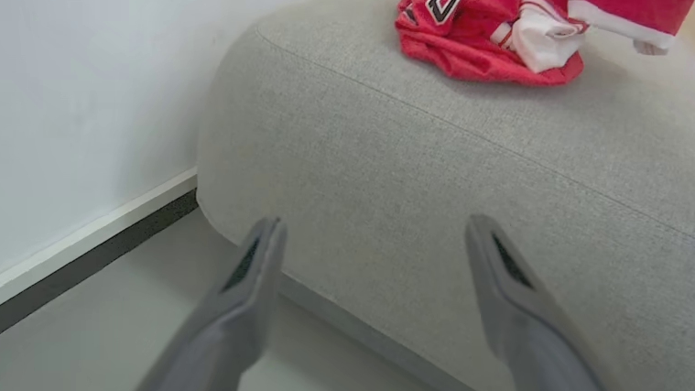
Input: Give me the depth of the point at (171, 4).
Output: 19.1 in
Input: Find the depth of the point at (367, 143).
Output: 14.7 in
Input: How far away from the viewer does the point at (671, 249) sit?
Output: 12.1 in
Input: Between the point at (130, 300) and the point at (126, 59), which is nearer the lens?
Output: the point at (126, 59)
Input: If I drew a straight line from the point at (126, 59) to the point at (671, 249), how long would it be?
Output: 20.5 in
